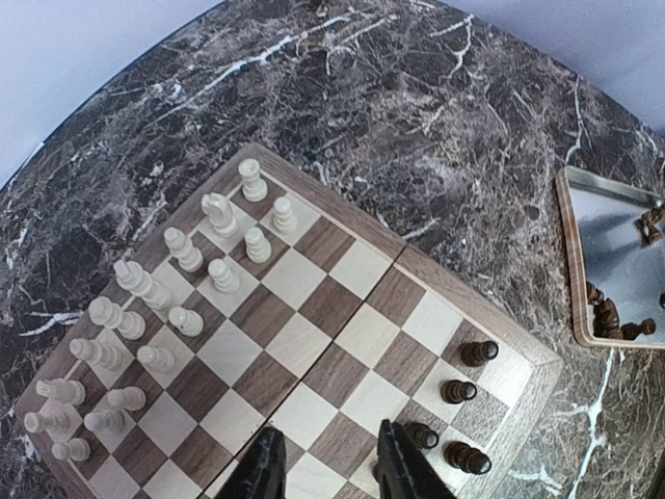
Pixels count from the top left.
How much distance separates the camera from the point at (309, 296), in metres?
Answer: Close to 0.218 metres.
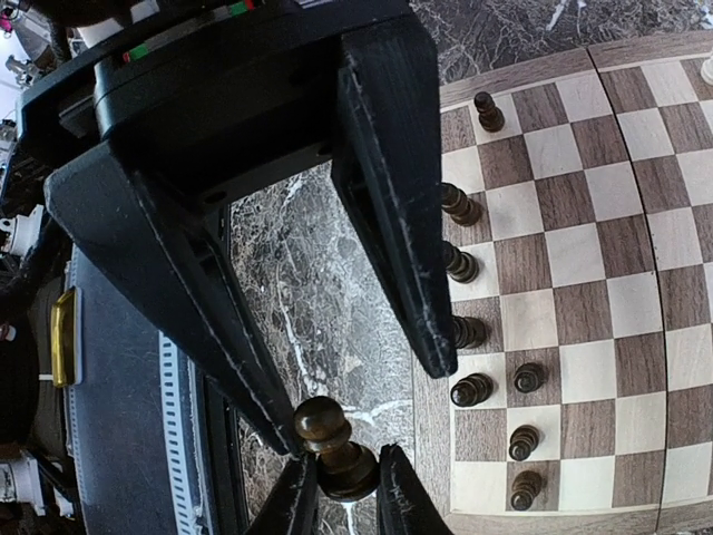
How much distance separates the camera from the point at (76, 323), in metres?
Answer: Close to 0.534 metres.
